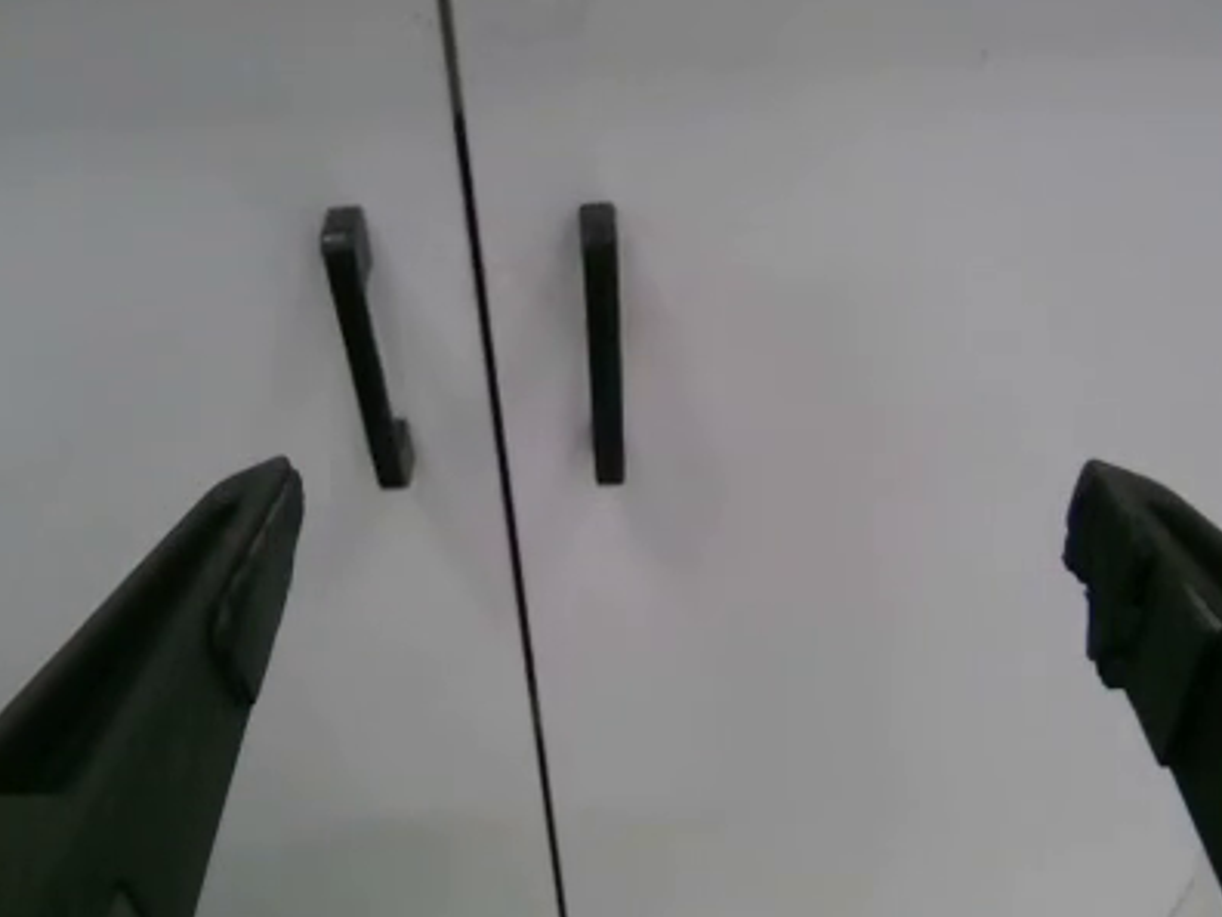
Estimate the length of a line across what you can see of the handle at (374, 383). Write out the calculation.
Physical size ≈ 9.9 cm
Opposite edges: (337, 207), (396, 488)
Apparent size = √((396 − 337)² + (488 − 207)²) = 287 px
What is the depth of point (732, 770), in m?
0.49
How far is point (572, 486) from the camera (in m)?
0.39
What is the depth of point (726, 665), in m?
0.44
